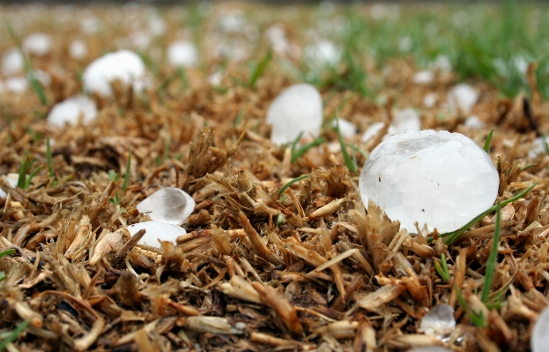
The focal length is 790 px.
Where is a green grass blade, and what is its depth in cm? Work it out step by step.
Pixel: (492, 257)
Opposite edges: (485, 303), (499, 203)
Size in the image = √((499 - 485)² + (303 - 203)²) = 101 px
True size ≈ 2.7 cm
Depth = focal length · true size / size in the image = 790 · 2.7 / 101 = 21.1 cm
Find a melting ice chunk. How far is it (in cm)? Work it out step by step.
Pixel: (429, 179)
Opposite edges: (360, 176), (498, 183)
Size in the image = √((498 - 360)² + (183 - 176)²) = 138 px
True size ≈ 4.0 cm
Depth = focal length · true size / size in the image = 790 · 4.0 / 138 = 22.9 cm
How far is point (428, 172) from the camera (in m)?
0.228
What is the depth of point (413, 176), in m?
0.229
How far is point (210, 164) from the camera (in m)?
0.287
